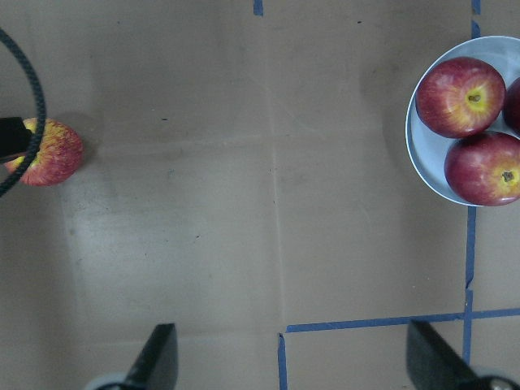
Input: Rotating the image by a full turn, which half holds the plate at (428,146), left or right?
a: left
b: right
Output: b
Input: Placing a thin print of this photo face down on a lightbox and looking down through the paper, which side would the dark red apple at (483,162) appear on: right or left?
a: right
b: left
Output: b
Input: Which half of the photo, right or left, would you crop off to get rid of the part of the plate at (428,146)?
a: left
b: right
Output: b
